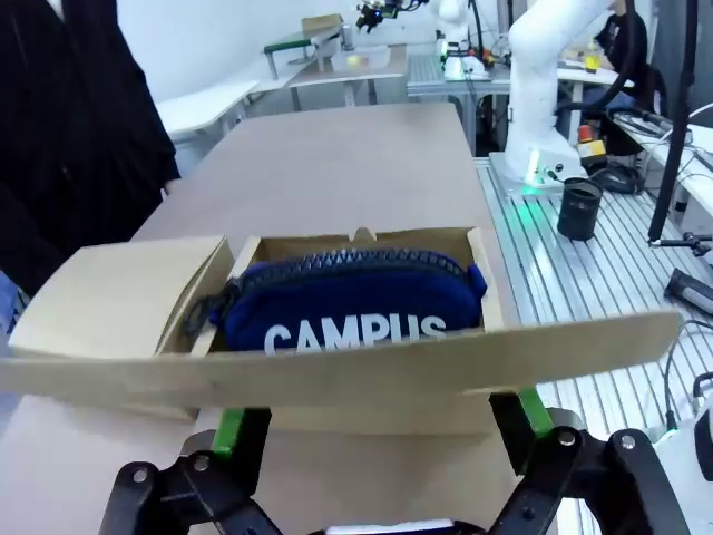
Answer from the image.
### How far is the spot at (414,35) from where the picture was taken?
2900 mm

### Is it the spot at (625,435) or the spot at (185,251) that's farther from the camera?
the spot at (185,251)

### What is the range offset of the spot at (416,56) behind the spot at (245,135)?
1451 mm

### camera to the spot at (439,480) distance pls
288 mm

